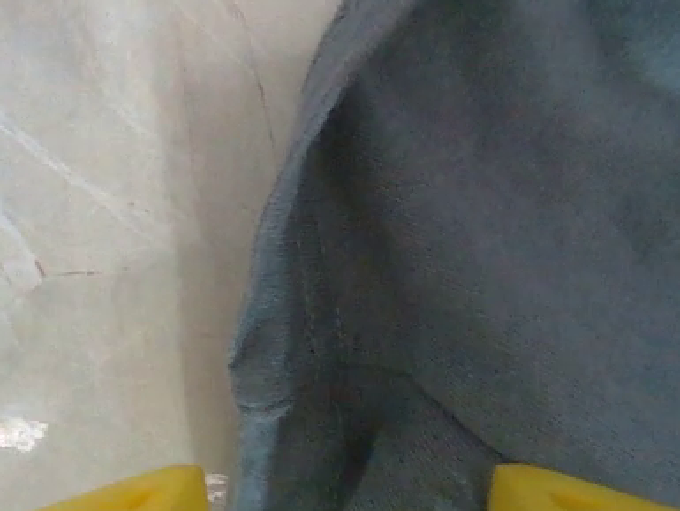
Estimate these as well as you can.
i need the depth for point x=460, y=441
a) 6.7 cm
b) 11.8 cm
b
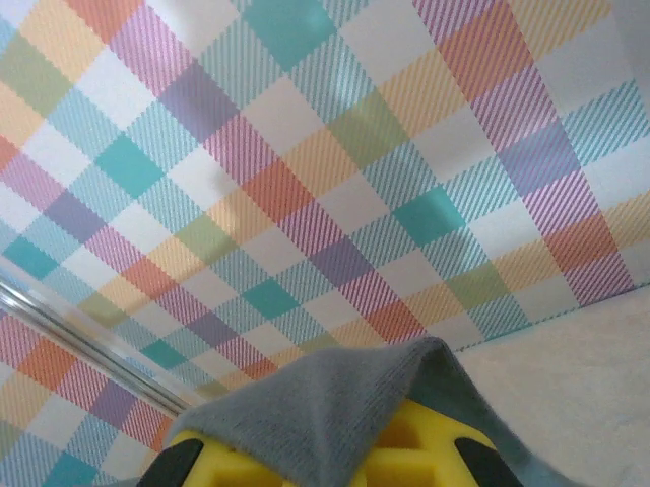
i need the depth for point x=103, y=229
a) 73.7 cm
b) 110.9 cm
a
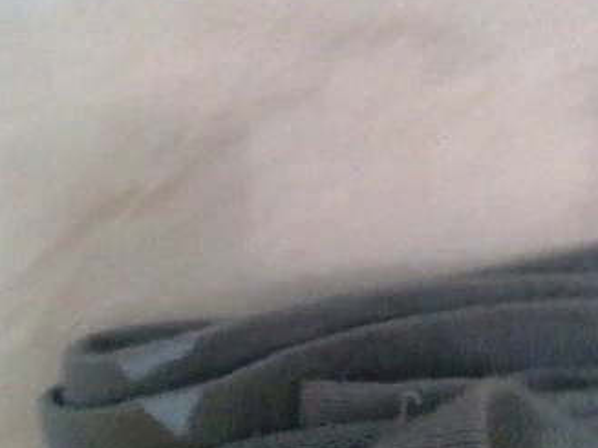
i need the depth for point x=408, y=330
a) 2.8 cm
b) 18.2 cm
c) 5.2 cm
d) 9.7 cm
d
